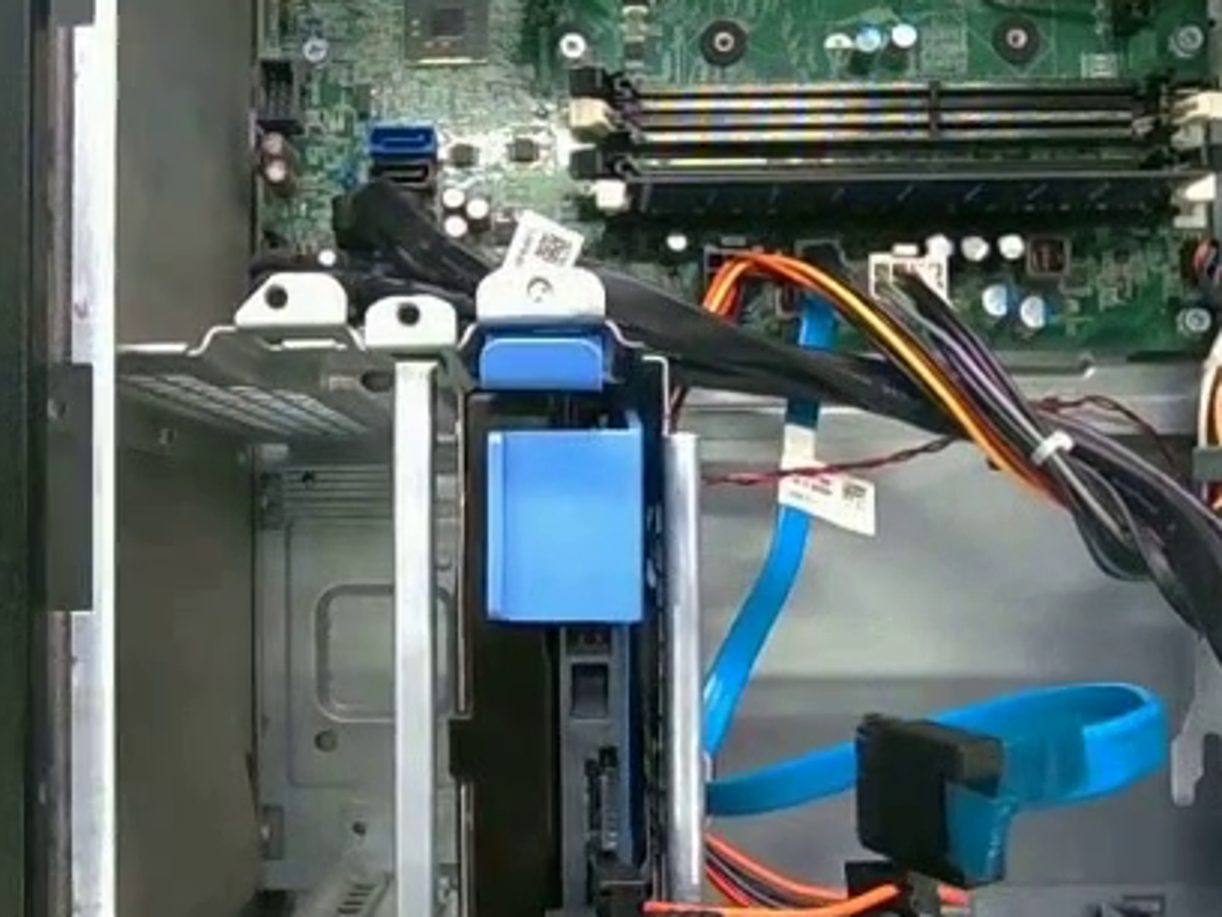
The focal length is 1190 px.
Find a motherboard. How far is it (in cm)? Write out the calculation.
Position in the image: (672, 16)
Opposite edges: (265, 44), (1208, 70)
Apparent size = sqrt((1208 - 265)**2 + (70 - 44)**2) = 943 px
Actual size ~ 24.1 cm
Distance = focal length * actual size / apparent size = 1190 * 24.1 / 943 = 30.4 cm
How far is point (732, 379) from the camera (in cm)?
24.6
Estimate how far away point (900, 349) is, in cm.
25.0
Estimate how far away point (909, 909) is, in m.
0.171
